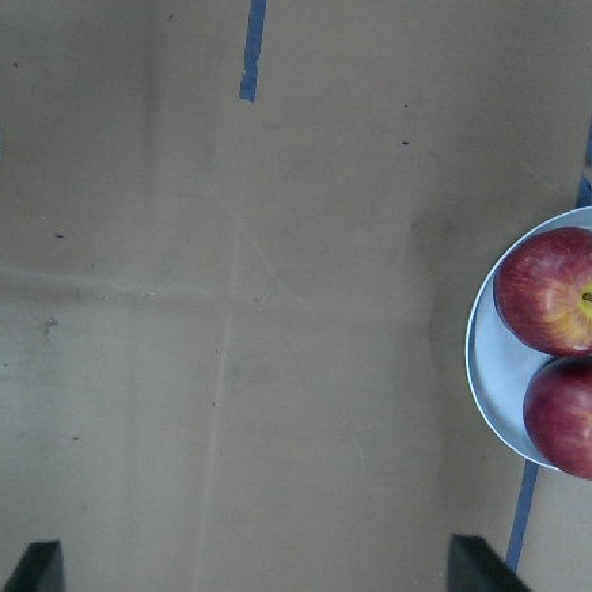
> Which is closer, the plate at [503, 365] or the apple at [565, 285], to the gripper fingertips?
the apple
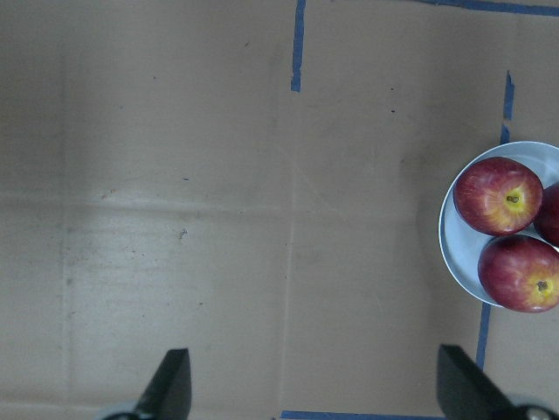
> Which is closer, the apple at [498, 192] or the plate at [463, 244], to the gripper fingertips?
the apple
